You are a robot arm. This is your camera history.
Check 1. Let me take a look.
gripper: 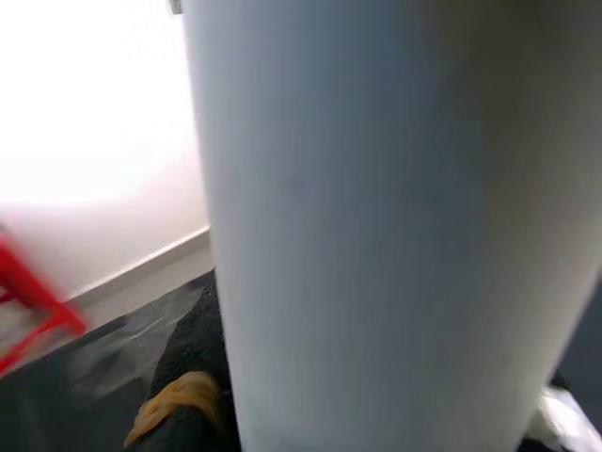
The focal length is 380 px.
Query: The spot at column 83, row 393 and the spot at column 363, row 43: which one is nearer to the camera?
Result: the spot at column 363, row 43
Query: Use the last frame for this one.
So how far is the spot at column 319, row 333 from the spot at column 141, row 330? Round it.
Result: approx. 11 inches
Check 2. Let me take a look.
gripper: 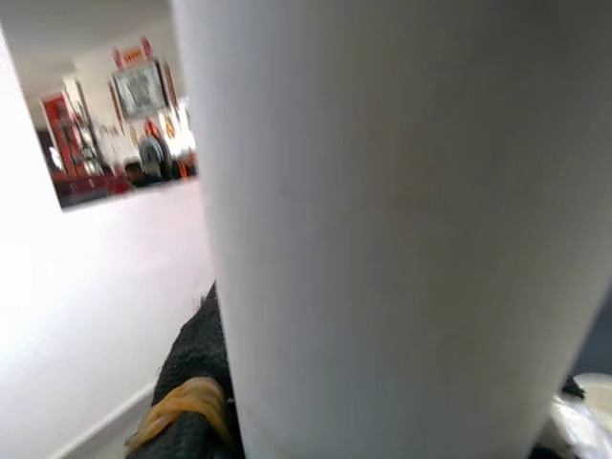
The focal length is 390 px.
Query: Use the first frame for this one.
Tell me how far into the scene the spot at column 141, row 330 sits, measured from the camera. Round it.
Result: approx. 12 inches
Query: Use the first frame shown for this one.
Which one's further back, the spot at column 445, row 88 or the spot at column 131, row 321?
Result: the spot at column 131, row 321
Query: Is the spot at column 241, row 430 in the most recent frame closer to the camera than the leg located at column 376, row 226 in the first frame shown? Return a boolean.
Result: false
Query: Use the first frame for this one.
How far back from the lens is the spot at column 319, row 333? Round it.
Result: approx. 2 inches
